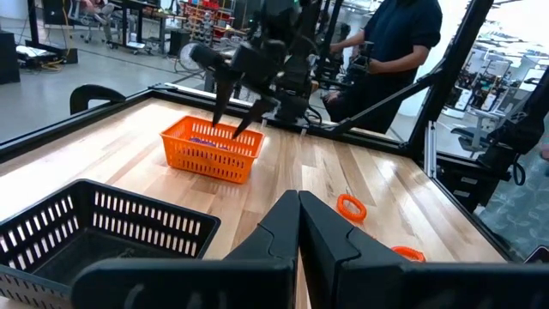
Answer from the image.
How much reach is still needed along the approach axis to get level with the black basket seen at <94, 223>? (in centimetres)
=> 15.4 cm from the fingertips.
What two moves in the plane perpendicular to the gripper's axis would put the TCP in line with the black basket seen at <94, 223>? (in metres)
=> Aligning the claw with the black basket seen at <94, 223> in the gripper's own frame takes 0.204 m left and 0.111 m down.
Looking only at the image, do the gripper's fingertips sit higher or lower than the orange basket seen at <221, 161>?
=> In the image, the gripper's fingertips appear lower than the orange basket seen at <221, 161>.
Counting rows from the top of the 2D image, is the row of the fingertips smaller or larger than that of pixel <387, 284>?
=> The row number is smaller for the fingertips.
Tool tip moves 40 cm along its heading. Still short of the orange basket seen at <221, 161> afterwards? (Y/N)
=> N
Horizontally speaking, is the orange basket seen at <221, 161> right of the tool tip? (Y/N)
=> N
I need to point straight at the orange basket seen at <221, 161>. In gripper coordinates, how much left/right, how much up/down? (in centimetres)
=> It's 9.6 cm left and 9.7 cm down in the gripper's frame.
